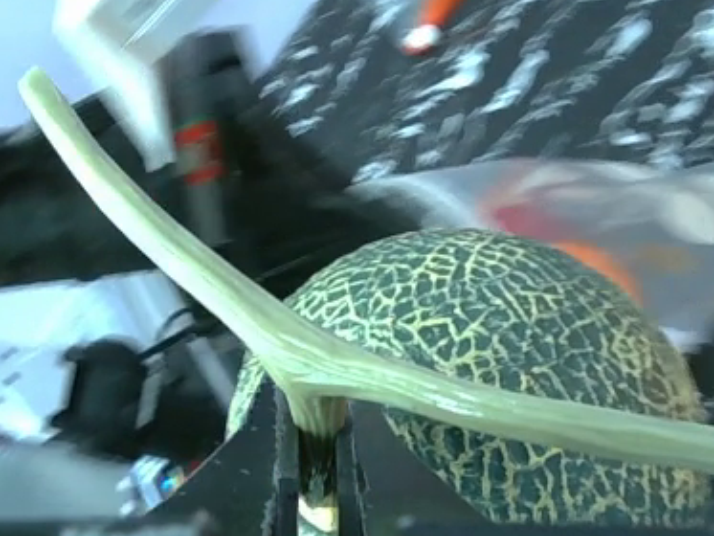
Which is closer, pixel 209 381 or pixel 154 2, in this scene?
pixel 154 2

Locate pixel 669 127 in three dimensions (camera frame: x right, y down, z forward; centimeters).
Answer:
(19.3, -8.7, 47.2)

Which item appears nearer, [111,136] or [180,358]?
[111,136]

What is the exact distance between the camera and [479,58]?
1.947ft

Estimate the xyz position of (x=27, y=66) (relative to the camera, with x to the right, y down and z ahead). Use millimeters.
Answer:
(-312, -191, 699)

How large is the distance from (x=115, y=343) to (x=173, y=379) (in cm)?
7.2

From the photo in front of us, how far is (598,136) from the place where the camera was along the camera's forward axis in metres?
0.502

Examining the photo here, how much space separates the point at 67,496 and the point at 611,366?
2.318 ft

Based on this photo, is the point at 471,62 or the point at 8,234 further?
the point at 471,62

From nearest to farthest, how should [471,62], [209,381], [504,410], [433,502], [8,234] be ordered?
1. [433,502]
2. [504,410]
3. [8,234]
4. [471,62]
5. [209,381]

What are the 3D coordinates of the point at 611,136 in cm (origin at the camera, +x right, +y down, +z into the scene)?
(16.5, -8.5, 49.5)

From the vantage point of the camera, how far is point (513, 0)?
23.34 inches

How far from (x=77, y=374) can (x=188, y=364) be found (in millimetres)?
134

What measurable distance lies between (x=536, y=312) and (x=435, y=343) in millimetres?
25

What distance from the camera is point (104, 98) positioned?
24.8 centimetres

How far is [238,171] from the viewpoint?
9.81 inches

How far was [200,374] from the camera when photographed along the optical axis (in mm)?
645

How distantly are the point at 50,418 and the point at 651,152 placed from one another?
1.427ft

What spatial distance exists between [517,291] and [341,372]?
61mm

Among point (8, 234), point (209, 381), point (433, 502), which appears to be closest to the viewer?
point (433, 502)

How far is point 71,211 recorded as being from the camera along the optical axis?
24.6 centimetres

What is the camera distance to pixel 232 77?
0.242m

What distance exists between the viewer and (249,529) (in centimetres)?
7.2
